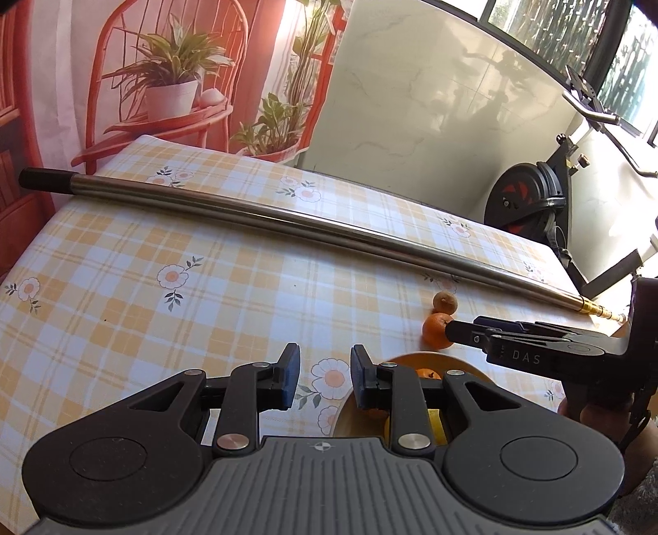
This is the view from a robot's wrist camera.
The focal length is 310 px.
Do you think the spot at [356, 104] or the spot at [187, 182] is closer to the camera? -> the spot at [187, 182]
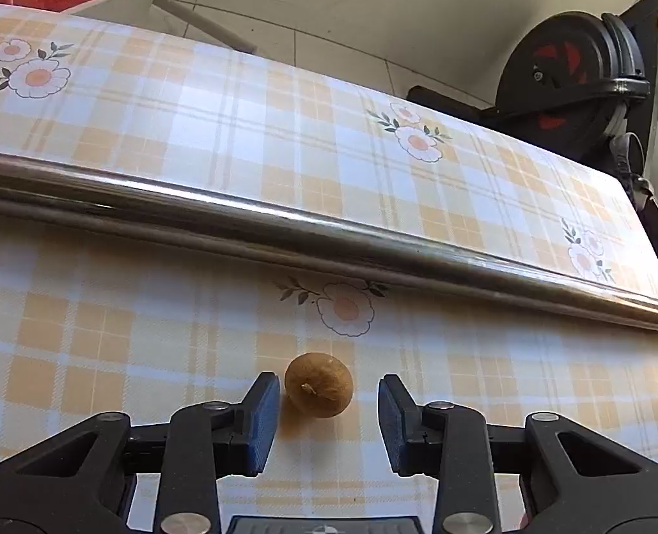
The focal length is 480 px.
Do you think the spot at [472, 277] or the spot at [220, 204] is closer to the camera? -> the spot at [220, 204]
